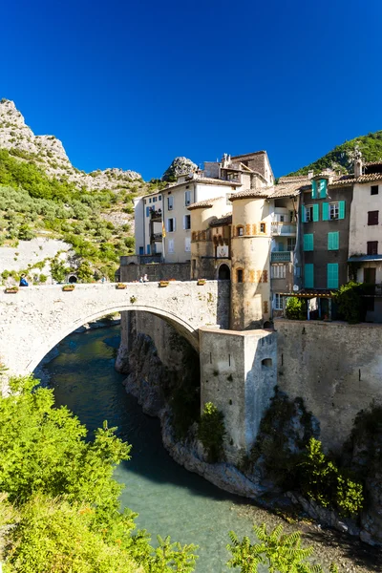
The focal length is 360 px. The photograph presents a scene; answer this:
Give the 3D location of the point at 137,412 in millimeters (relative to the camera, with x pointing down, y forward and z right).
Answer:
(10203, 28906, -4384)

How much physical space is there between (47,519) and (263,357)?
48.2ft

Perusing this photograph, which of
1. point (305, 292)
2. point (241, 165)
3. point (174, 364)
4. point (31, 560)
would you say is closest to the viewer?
point (31, 560)

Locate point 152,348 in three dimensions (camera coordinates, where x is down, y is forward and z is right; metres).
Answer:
(5.61, 32.41, -3.52)

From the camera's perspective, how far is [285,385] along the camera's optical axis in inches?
850

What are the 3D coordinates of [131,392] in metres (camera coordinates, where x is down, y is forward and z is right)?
(9.58, 32.00, -5.37)

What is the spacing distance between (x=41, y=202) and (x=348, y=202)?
6283cm

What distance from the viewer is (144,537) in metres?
12.3

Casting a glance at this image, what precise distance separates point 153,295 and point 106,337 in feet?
107

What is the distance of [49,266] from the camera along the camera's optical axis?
52.4m

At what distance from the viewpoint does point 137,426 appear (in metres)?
26.8

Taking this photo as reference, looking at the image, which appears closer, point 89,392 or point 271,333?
point 271,333

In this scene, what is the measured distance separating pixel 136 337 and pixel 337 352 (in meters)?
22.2

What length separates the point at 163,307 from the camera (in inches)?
883

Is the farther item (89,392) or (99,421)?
(89,392)

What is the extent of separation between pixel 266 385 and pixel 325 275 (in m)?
8.41

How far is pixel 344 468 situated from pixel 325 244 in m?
13.4

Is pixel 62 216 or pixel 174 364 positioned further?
pixel 62 216

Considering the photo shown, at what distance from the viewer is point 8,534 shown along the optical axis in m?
8.97

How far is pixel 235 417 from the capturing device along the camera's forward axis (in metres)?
20.7

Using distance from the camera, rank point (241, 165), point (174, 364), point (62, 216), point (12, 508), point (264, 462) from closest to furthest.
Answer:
1. point (12, 508)
2. point (264, 462)
3. point (174, 364)
4. point (241, 165)
5. point (62, 216)

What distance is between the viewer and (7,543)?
28.3ft

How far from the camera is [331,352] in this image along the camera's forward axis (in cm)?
1989
